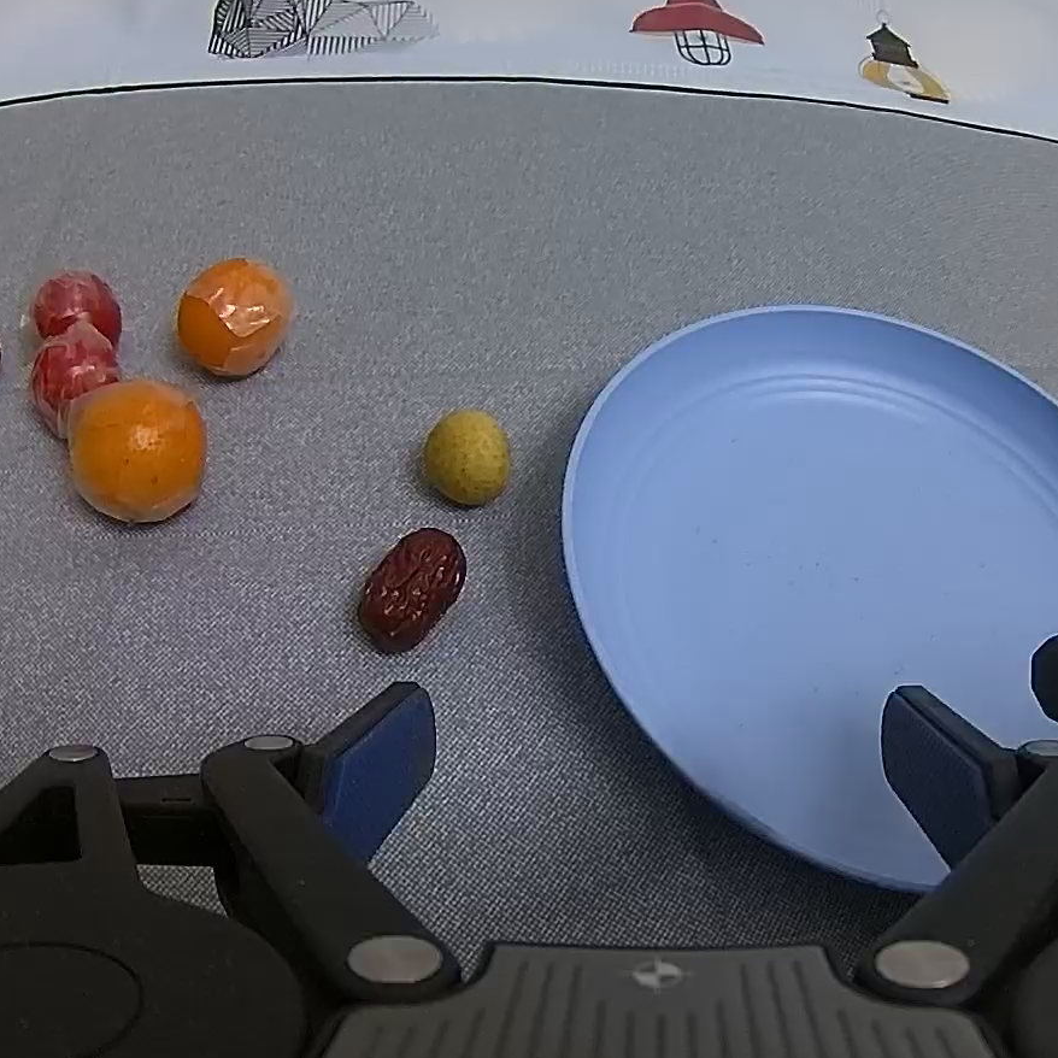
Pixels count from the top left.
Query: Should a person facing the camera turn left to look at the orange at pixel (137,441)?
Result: no
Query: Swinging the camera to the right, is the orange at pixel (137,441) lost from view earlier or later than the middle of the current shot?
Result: earlier
